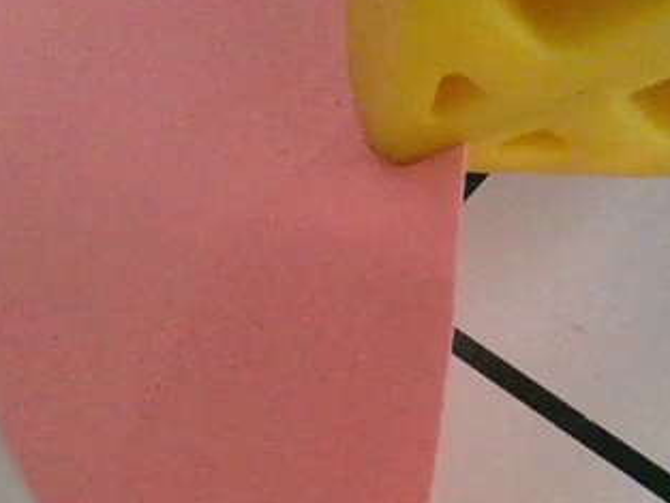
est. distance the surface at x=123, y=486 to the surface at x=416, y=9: 86mm.
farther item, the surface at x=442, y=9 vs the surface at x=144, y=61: The surface at x=144, y=61.
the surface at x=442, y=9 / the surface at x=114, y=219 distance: 92mm.
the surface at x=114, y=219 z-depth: 143mm.
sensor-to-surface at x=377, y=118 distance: 80mm.
